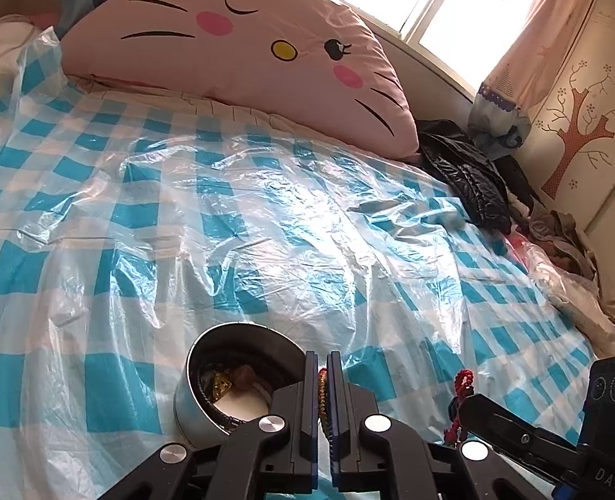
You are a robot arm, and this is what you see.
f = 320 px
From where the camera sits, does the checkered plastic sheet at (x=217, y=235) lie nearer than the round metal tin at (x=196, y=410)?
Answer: no
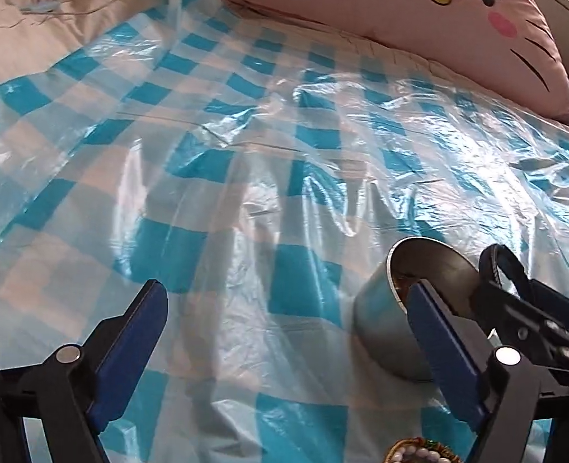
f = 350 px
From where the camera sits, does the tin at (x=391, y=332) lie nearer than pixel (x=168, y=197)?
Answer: yes
